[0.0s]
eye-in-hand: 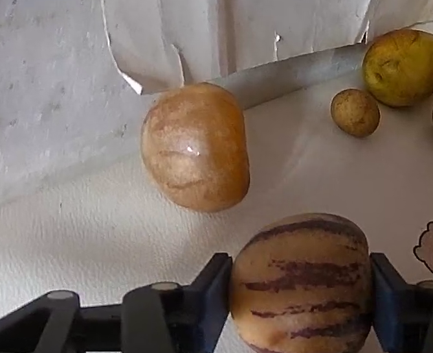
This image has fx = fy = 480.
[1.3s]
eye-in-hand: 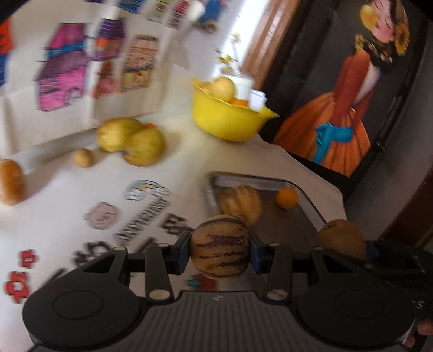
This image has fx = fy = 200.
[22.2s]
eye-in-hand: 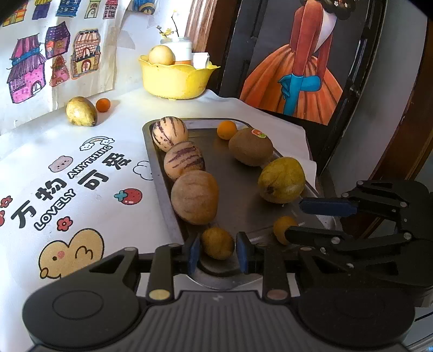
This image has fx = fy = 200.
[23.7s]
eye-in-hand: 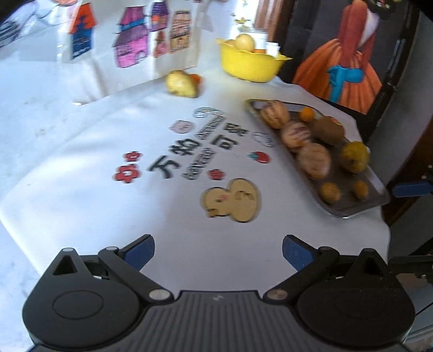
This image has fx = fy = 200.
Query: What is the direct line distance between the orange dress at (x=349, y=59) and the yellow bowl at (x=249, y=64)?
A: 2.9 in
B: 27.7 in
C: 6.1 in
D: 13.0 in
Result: B
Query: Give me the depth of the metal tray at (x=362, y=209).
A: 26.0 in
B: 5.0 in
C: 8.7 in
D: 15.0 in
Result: C
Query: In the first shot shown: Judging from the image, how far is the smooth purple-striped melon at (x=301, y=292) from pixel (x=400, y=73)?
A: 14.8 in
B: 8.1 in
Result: B
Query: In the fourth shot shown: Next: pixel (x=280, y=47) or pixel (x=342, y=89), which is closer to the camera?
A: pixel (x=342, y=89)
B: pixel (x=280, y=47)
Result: B
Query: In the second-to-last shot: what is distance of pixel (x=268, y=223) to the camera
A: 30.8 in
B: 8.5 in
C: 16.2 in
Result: B
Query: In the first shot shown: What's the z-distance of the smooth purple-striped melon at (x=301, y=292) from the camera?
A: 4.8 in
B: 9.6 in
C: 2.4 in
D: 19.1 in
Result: A
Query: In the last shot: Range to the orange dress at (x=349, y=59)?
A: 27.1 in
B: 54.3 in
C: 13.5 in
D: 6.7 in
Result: A
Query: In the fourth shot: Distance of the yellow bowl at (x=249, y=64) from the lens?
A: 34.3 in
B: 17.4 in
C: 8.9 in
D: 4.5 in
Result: B
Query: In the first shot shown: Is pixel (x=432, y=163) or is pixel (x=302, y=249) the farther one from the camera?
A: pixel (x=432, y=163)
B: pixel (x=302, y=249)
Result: A
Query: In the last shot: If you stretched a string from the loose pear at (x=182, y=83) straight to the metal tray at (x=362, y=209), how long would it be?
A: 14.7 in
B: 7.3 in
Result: A
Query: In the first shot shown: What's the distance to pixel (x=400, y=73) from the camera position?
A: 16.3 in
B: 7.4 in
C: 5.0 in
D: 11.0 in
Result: D
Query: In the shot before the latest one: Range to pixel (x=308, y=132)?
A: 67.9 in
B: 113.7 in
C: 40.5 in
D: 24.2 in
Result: C
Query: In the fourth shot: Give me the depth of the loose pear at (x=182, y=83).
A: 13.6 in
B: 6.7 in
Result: A
